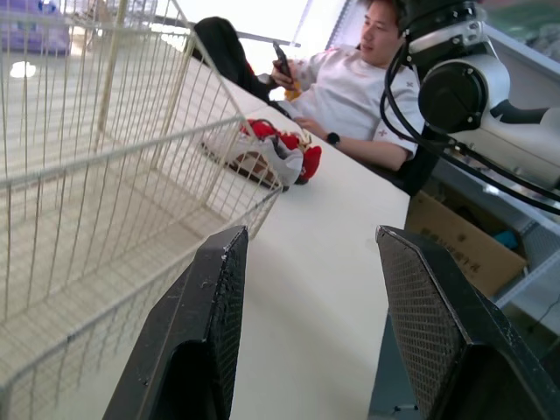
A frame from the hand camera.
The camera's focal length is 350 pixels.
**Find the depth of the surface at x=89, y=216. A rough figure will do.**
Roughly 34cm.

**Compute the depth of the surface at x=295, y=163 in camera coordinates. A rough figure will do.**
Roughly 53cm.

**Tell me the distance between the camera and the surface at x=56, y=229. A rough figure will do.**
Roughly 31cm.

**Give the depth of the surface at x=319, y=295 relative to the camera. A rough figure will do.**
Roughly 40cm.

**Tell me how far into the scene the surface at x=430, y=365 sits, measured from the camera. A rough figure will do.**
Roughly 7cm.

